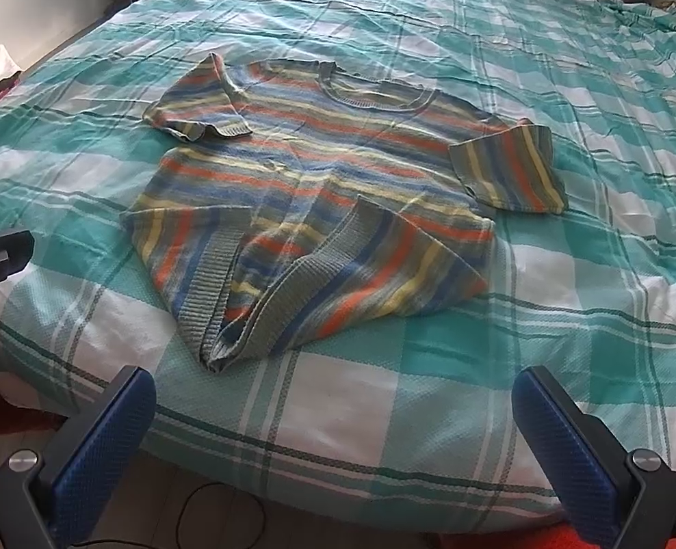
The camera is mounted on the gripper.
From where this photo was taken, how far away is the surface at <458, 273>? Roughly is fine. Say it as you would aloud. Thirteen inches.
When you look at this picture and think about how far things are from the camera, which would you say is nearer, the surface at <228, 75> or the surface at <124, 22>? The surface at <228, 75>.
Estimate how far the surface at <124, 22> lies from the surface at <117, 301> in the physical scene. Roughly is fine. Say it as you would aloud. Thirty inches.
